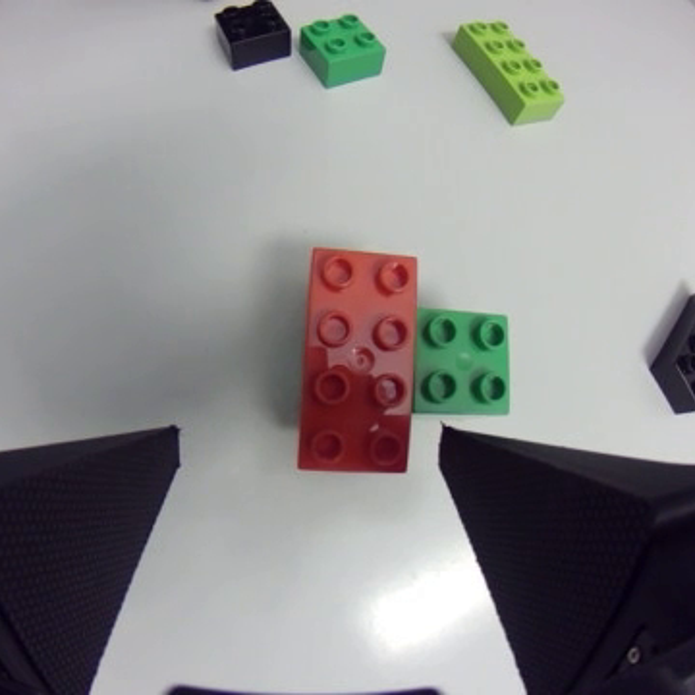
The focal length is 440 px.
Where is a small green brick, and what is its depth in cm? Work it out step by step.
Position in the image: (462, 387)
Edge pixels: (460, 414), (465, 313)
Apparent size = sqrt((465 - 460)**2 + (414 - 313)**2) = 101 px
Real size ~ 3.0 cm
Depth = focal length * real size / apparent size = 440 * 3.0 / 101 = 13.1 cm
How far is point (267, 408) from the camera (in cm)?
15.7
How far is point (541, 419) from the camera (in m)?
0.161
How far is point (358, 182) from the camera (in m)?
0.180
